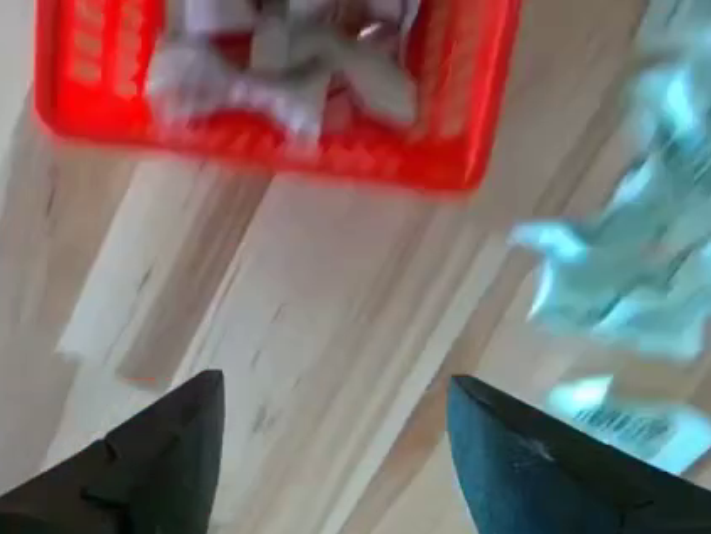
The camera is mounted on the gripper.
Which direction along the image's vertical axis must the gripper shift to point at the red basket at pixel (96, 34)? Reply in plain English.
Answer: Go up to aim at the red basket.
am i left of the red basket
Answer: No.
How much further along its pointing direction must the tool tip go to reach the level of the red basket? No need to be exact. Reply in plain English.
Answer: It's 0.07 meters.
